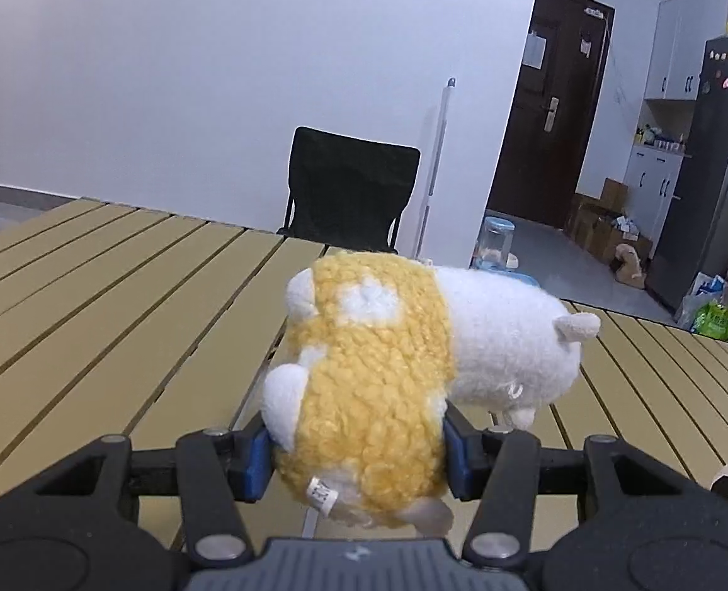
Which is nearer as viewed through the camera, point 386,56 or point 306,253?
point 306,253

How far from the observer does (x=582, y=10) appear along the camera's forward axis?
10.824ft

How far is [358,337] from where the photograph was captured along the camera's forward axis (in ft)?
0.433

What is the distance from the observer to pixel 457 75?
1.612 m

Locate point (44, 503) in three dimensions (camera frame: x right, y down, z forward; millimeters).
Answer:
(-53, 35, 60)

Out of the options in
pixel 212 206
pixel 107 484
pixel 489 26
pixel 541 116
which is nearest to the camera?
pixel 107 484

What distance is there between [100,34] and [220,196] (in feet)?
3.198

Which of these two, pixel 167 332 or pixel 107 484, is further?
pixel 167 332

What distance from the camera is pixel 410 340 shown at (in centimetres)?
13.5

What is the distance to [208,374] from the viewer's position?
1.082 feet

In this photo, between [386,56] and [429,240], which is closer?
[386,56]

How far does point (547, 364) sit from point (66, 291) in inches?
16.47

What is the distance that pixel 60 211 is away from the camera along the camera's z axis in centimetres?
58.1

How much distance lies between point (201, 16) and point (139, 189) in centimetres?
79.3

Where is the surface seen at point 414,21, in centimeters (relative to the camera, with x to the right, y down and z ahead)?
(19.2, -103.0, 155.0)

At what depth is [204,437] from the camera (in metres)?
0.099

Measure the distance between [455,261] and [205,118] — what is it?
1.173m

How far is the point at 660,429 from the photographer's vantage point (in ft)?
1.196

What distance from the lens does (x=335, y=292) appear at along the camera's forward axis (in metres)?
0.144

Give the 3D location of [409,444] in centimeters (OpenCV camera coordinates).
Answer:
(1.2, 3.8, 11.4)

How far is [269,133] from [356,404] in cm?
179.8

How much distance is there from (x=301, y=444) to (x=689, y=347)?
0.691 meters

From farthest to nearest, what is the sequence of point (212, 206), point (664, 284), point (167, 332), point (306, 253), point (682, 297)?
point (664, 284), point (682, 297), point (212, 206), point (306, 253), point (167, 332)
